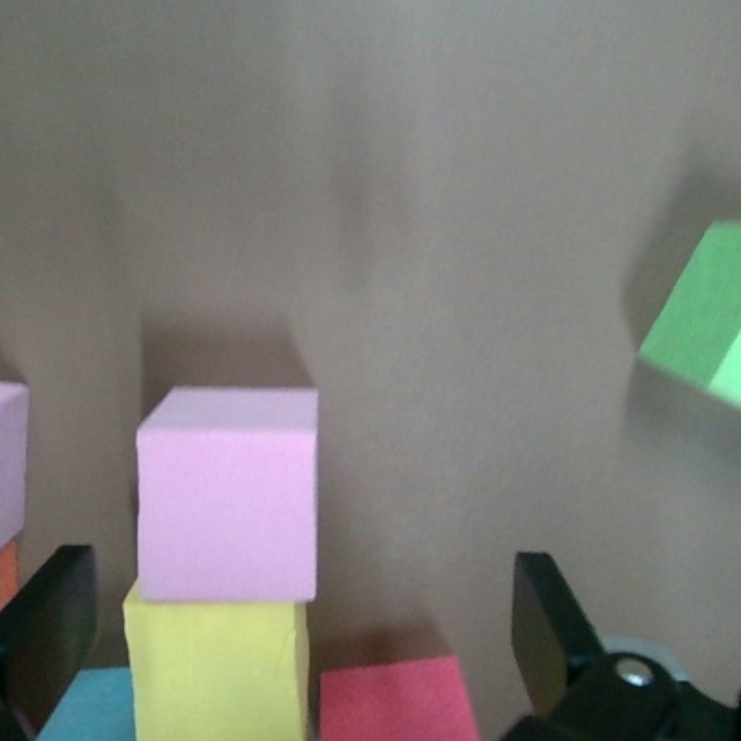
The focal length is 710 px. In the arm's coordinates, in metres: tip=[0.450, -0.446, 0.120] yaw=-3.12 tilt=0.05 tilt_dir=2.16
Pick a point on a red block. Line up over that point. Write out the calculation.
Red block: pixel (392, 707)
Where the gripper would land: (314, 482)
Error right in the image ~ 0.028 m
Error up in the image ~ -0.110 m
Image right, in the arm's axes = (cos(yaw), sin(yaw)) = (cos(-3.12), sin(-3.12)) = (-1.000, -0.022)
Image up, in the arm's axes = (-sin(yaw), cos(yaw)) = (0.022, -1.000)
Move = error right * image right + error up * image up = 0.028 * (-1.000, -0.022) + (-0.110) * (0.022, -1.000) = (-0.030, 0.109) m
Goal = tip + move = (0.450, -0.446) + (-0.030, 0.109) = (0.420, -0.337) m
Length of the move = sqrt((-0.030)**2 + 0.109**2) = 0.113 m
Lined up before moving (within 0.02 m)? 0.113 >= 0.02, so no
